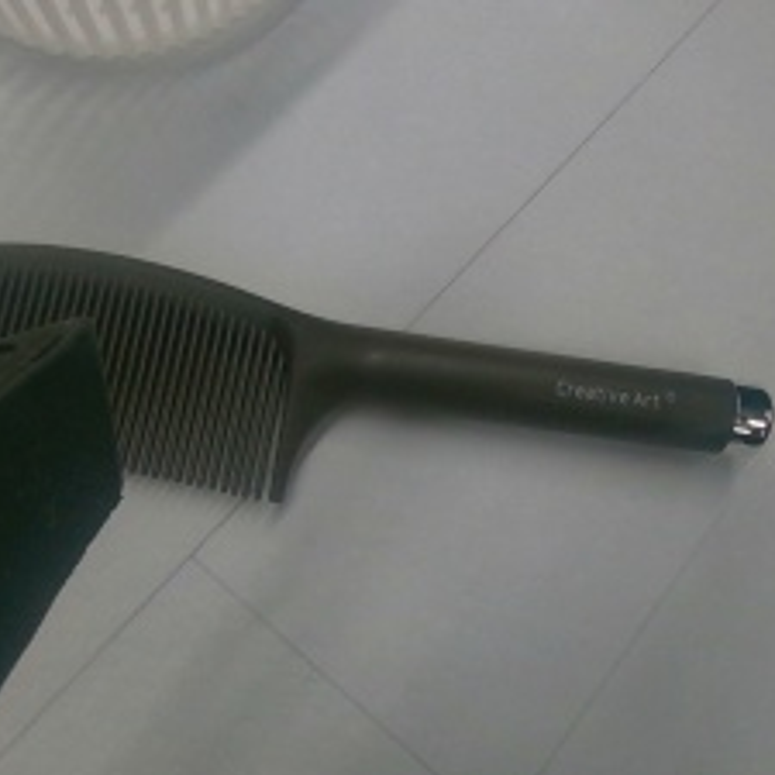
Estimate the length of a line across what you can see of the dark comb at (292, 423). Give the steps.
Physical span ≈ 4.2 cm
Opposite edges: (283, 493), (308, 316)
Apparent span = √((308 − 283)² + (493 − 316)²) = 179 px
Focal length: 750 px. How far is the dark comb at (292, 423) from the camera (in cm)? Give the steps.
Distance from the camera = focal length × physical span / apparent span = 750 × 4.2 / 179 = 17.6 cm
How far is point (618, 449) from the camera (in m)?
0.192
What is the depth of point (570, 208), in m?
0.208
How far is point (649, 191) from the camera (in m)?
0.213
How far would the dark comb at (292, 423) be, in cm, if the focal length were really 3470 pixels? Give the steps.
Distance from the camera = focal length × physical span / apparent span = 3470 × 4.2 / 179 = 81.4 cm
